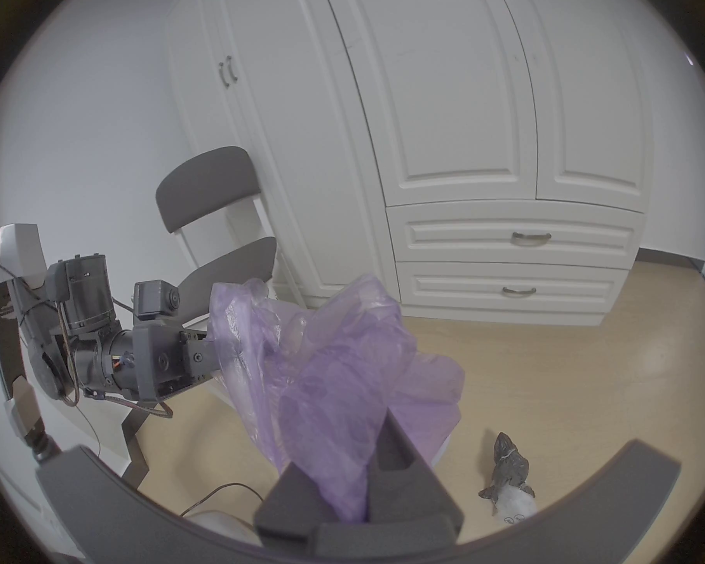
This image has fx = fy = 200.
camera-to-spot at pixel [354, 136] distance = 45.9 centimetres
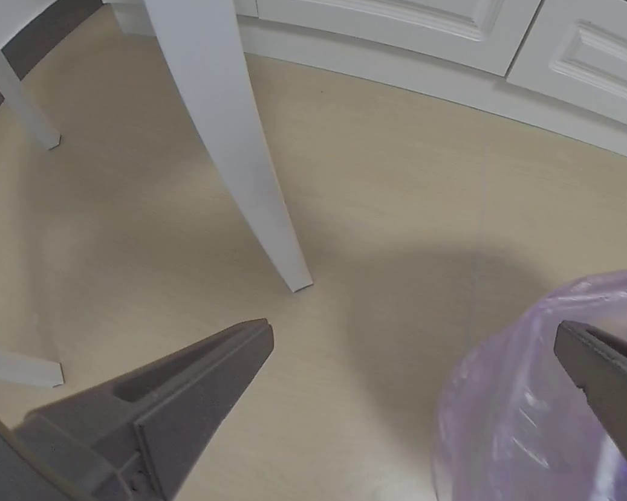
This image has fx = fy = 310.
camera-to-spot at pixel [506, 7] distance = 25.3 centimetres
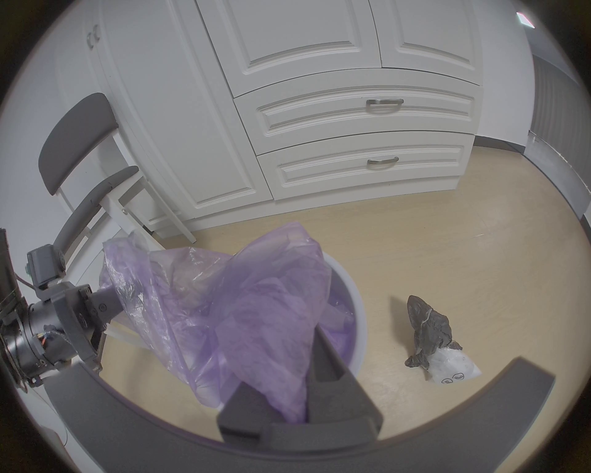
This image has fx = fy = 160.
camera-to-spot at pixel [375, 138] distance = 40.0 centimetres
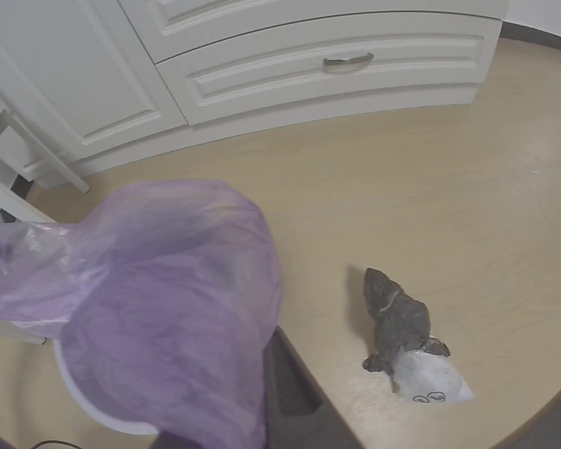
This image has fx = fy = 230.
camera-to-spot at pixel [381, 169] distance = 48.1 centimetres
